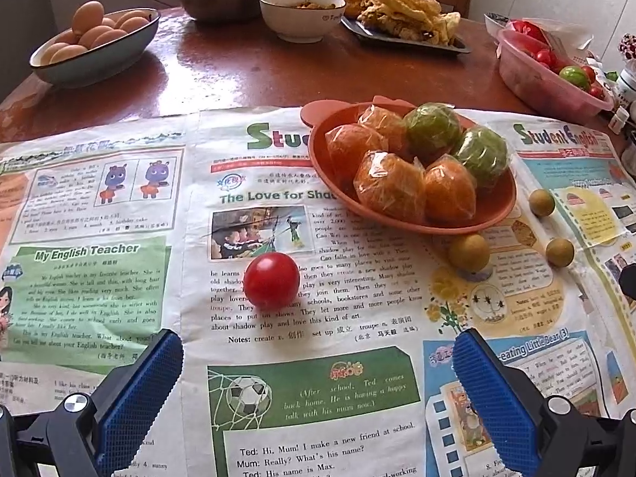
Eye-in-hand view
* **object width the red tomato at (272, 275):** 3 cm.
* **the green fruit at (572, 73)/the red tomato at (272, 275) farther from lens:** The green fruit.
